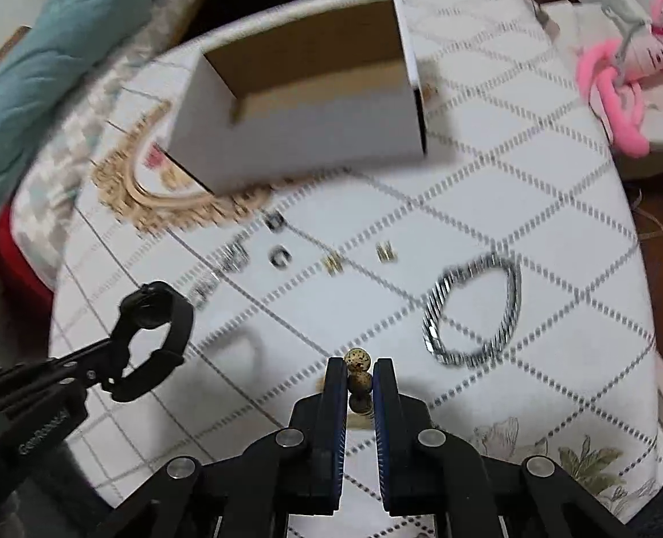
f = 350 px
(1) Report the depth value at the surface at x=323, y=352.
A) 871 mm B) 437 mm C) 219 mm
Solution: C
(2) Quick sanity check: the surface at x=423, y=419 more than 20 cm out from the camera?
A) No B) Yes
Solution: A
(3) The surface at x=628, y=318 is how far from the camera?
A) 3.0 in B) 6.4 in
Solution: B
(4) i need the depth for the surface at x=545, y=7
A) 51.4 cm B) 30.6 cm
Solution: A
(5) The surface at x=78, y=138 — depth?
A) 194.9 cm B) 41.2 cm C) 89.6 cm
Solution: B
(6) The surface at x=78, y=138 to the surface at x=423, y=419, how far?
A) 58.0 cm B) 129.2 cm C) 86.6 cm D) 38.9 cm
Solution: A
